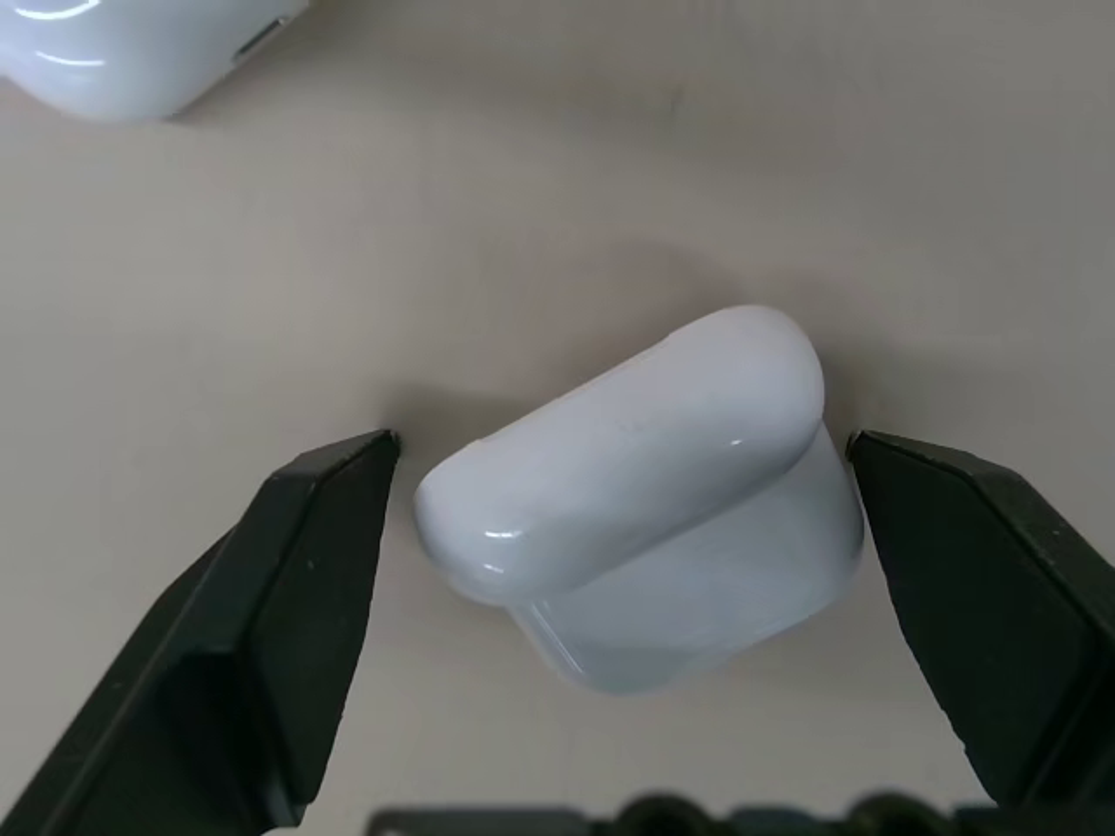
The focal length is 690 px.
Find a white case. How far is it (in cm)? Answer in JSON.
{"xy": [699, 559], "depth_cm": 9.0}
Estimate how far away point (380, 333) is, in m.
0.100
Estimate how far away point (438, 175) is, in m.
0.094
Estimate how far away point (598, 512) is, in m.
0.083
